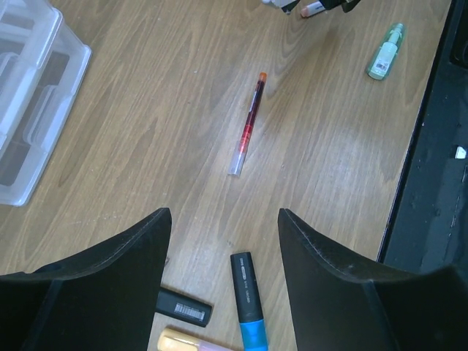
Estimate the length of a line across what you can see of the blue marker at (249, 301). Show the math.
Real span: about 2.6 cm
Opposite edges: (237, 304), (260, 300)
Span in pixels = sqrt((260 - 237)^2 + (304 - 300)^2) = 23 px
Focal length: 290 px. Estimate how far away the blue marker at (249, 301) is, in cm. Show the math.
Depth = focal length * real span / span in pixels = 290 * 2.6 / 23 = 32.8 cm
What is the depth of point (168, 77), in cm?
38.9
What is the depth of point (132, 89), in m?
0.388
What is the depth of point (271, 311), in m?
0.322
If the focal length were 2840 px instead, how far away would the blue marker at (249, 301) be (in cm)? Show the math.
Depth = focal length * real span / span in pixels = 2840 * 2.6 / 23 = 321.0 cm
